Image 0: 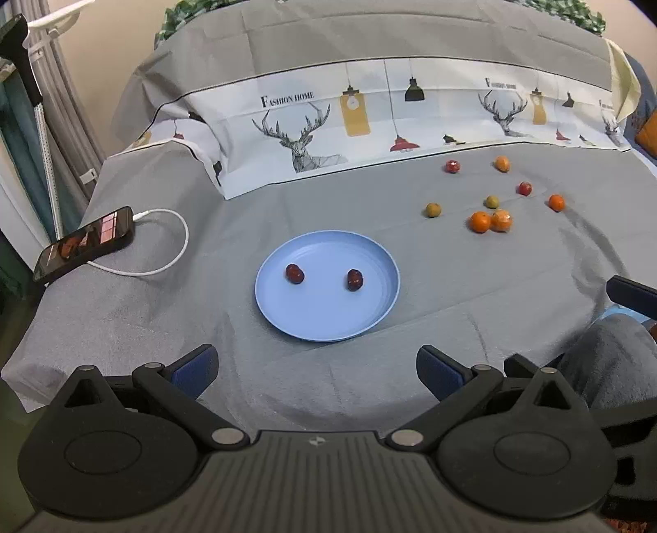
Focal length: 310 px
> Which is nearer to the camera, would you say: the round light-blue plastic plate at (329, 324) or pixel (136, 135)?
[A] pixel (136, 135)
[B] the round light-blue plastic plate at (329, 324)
B
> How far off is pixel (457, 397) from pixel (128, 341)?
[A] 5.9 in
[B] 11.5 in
B
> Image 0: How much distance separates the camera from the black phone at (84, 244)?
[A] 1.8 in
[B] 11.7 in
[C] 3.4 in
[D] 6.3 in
B
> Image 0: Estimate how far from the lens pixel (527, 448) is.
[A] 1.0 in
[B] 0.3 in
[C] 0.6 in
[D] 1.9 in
D
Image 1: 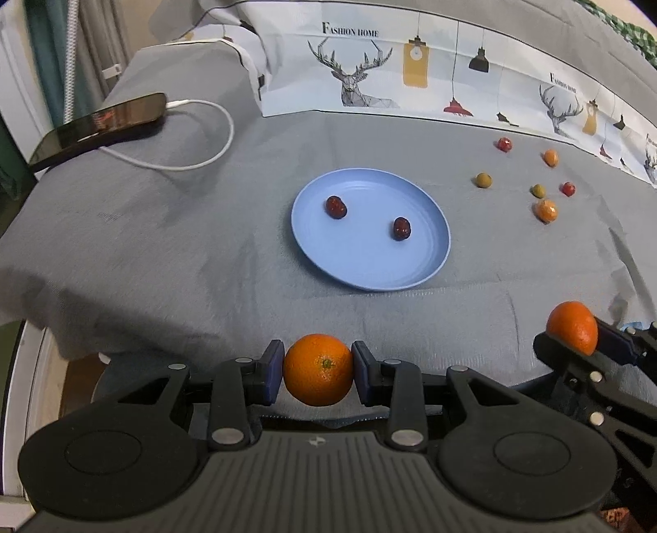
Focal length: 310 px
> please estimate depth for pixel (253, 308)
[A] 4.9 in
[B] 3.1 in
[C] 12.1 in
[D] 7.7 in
C
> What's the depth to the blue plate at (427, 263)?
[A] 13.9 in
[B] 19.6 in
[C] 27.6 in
A
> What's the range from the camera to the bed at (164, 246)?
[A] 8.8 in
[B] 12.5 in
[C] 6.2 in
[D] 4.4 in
A
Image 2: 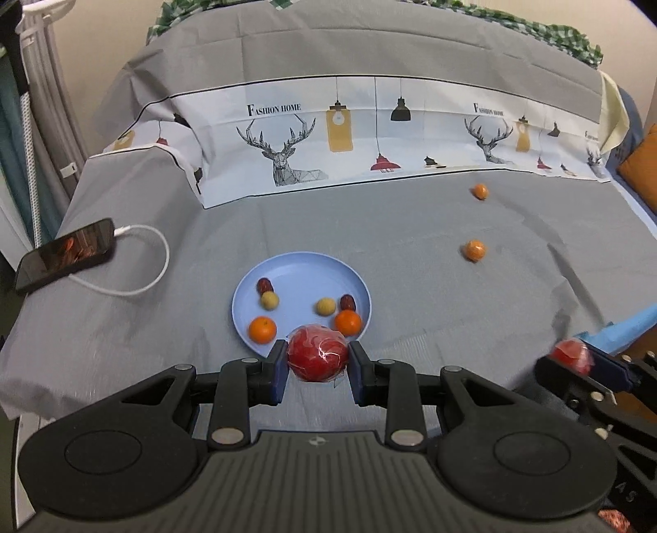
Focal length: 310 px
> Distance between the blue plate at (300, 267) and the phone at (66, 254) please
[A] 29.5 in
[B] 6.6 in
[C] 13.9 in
C
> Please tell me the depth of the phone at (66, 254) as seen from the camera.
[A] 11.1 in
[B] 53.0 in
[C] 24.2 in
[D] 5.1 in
A
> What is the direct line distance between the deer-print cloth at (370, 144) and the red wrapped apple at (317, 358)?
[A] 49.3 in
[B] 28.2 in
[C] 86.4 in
B
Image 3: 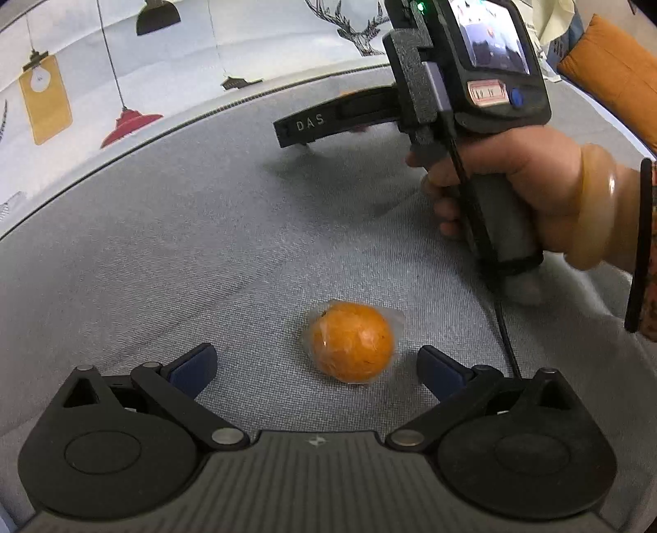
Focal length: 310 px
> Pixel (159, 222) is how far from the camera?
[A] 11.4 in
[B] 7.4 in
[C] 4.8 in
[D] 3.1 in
B
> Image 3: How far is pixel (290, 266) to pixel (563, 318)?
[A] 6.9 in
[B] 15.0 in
A
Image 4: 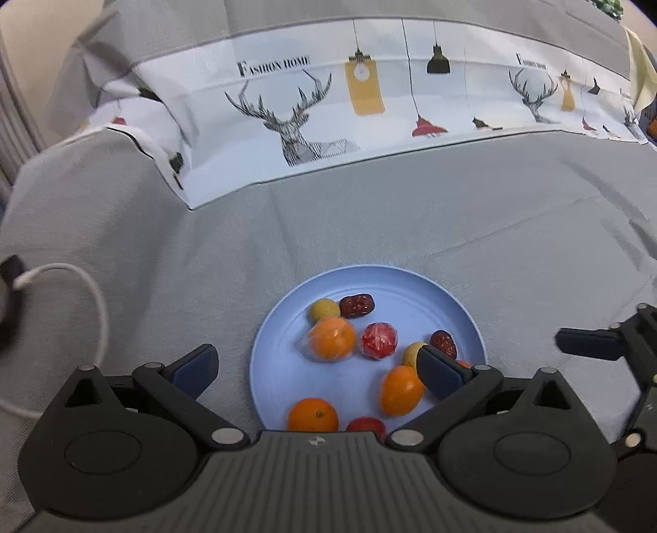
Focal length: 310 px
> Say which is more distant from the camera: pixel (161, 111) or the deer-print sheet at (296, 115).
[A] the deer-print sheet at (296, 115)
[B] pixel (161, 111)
A
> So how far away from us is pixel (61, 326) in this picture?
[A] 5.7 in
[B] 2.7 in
A
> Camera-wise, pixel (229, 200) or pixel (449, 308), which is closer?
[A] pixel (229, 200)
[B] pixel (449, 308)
B
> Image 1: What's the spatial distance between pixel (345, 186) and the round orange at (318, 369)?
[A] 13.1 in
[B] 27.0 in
A
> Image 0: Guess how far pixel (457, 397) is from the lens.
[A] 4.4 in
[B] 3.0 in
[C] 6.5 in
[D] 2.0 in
B
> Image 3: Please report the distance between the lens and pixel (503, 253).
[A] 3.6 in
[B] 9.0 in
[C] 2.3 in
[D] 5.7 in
D
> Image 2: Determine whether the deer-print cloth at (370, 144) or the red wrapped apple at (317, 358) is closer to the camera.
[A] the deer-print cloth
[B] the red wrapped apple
B
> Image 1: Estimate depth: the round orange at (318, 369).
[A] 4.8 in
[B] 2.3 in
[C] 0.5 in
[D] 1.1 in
A
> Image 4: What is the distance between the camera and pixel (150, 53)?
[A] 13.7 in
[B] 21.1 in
A
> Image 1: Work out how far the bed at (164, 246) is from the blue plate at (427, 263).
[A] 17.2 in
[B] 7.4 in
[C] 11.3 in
C
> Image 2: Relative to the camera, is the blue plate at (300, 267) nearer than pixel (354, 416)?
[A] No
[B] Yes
A
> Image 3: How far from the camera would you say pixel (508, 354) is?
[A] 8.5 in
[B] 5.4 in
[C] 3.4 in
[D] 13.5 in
B
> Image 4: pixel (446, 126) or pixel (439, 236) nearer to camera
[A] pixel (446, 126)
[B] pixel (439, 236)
B
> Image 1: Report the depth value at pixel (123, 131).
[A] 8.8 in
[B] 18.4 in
A
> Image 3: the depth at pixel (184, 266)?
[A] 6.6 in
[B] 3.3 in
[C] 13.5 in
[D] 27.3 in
A
